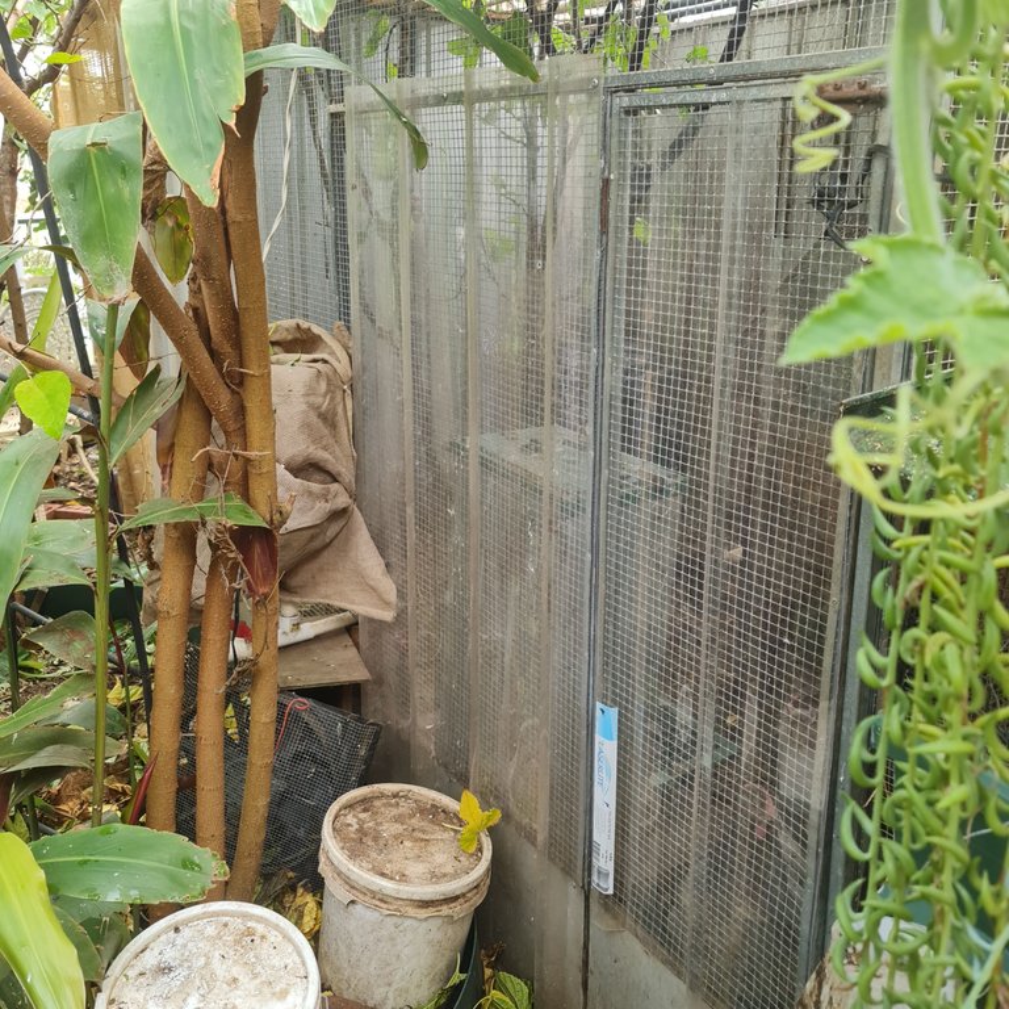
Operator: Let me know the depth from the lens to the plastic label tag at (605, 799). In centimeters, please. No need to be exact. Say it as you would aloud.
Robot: two hundred ninety-nine centimetres
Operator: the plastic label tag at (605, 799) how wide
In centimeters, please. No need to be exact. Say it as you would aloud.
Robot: four centimetres
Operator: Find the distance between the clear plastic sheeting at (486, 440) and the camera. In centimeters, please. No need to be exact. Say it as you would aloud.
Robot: three hundred twenty-two centimetres
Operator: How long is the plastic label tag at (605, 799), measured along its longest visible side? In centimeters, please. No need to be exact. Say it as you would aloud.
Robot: thirty-six centimetres
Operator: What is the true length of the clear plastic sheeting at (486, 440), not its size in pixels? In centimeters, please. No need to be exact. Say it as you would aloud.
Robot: one hundred eighty centimetres
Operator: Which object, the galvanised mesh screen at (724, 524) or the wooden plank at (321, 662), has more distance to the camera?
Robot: the wooden plank
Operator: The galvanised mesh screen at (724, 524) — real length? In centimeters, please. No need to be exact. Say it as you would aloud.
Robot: one hundred fifty-seven centimetres
